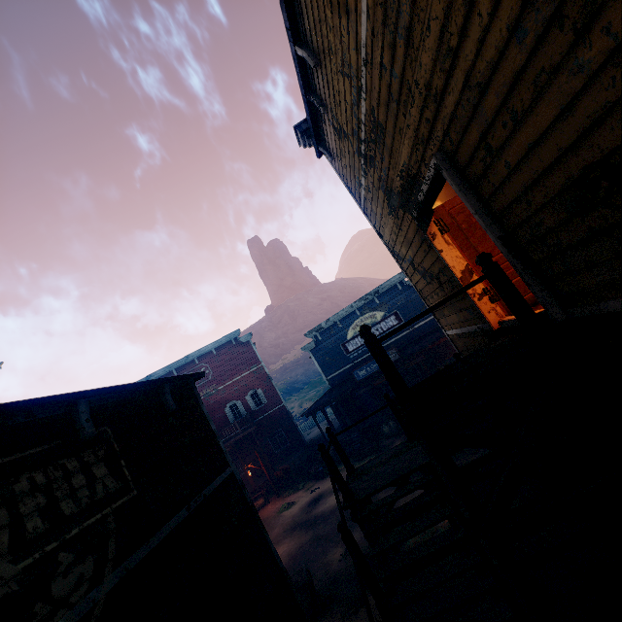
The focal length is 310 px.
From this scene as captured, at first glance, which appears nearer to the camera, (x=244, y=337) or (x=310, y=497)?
(x=310, y=497)

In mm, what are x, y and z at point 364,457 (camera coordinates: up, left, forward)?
(-8752, -3228, 18609)

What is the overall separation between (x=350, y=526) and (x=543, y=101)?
14283 millimetres

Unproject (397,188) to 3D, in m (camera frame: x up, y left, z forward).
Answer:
(2.18, -1.54, 5.52)

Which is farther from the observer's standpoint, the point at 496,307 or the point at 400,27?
the point at 496,307

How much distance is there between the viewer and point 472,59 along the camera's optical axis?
8.41 ft

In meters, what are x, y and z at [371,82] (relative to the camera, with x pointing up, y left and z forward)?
(3.17, -0.84, 4.30)

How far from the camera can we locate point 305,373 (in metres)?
64.3

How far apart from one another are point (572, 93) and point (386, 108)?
2.77 m

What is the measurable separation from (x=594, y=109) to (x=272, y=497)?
25.0 meters

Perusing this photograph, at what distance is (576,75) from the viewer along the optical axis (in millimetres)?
1937

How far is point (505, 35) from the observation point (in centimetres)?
220

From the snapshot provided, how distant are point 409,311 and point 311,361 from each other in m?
46.5

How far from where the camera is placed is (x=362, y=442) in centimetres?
2102

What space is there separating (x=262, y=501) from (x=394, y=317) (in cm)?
1568

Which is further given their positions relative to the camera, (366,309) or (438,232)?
(366,309)

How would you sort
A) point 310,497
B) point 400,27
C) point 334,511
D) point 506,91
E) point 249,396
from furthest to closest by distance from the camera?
1. point 249,396
2. point 310,497
3. point 334,511
4. point 400,27
5. point 506,91

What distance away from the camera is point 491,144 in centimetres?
292

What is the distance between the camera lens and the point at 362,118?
206 inches

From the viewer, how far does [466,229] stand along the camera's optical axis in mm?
5199

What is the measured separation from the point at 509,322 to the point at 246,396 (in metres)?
25.6

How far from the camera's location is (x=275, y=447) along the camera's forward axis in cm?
2675

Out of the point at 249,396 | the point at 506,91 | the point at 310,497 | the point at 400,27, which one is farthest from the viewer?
the point at 249,396
